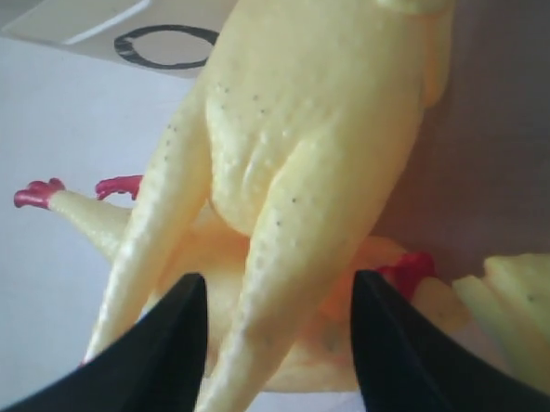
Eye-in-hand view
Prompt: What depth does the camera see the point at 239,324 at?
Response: about 133 millimeters

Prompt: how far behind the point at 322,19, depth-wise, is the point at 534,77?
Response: about 38 millimeters

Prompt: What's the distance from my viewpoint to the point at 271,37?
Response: about 142 millimeters

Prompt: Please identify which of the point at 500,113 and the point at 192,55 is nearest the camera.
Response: the point at 500,113

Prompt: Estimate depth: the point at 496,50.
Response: about 181 millimeters

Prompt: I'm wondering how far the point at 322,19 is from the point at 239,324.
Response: about 93 millimeters

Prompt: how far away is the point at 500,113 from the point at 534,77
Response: about 17 millimeters

